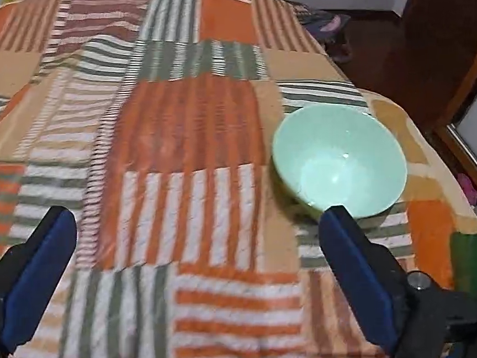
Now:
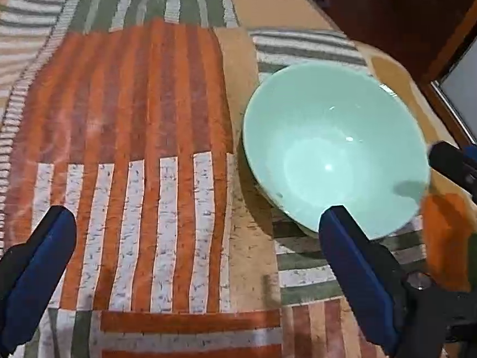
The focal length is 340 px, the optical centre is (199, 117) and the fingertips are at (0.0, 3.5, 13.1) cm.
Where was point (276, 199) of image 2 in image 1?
[298, 197]
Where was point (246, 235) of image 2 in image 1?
[275, 220]
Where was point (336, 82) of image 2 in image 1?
[341, 118]
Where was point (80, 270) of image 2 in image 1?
[158, 239]
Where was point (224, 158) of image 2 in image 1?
[260, 168]
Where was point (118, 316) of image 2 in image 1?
[187, 266]
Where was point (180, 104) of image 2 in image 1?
[228, 133]
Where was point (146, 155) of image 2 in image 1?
[205, 166]
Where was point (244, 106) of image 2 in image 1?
[272, 135]
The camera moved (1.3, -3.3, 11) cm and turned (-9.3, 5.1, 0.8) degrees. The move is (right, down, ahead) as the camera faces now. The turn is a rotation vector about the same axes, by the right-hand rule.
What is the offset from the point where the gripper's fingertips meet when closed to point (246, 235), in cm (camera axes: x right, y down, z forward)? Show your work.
Match in image 1: (275, 220)
Lens distortion: small
Corrected for the turn = (275, 220) rotated by (9.3, -5.1, -0.8) degrees = (243, 160)
Shift in y = 160 - 235 = -75 px
Pixels from centre = 160 - 117 = 43 px
Depth = (focal length * move down - pixels from centre * move ahead) / shift = (340 * (-3.3) - 43 * 11) / (-75) = (-1122 - 473) / (-75) = -1595 / (-75) = 21.3 cm
Right of the camera ~ 3.1 cm
Down from the camera ~ 7.7 cm
From the fingertips = (right, down, depth) - fingertips = (3.1, 7.7, 21.3) - (0.0, 3.5, 13.1) = (3.1, 4.2, 8.2) cm
Between the fingers? no
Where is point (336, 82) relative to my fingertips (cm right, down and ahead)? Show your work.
Match in image 1: (341, 118)
Lens distortion: small
Corrected for the turn = (341, 118) rotated by (9.3, -5.1, -0.8) degrees = (308, 61)
Shift in x = 308 - 336 = -28 px
Pixels from centre = 308 - 199 = 109 px
Depth = (focal length * move right - pixels from centre * move ahead) / shift = (340 * 1.3 - 109 * 11) / (-28) = (442 - 1199) / (-28) = -757 / (-28) = 27.0 cm
Right of the camera ~ 11.6 cm
Down from the camera ~ -2.9 cm
From the fingertips = (right, down, depth) - fingertips = (11.6, -2.9, 27.0) - (0.0, 3.5, 13.1) = (11.6, -6.4, 13.9) cm
Between the fingers? no
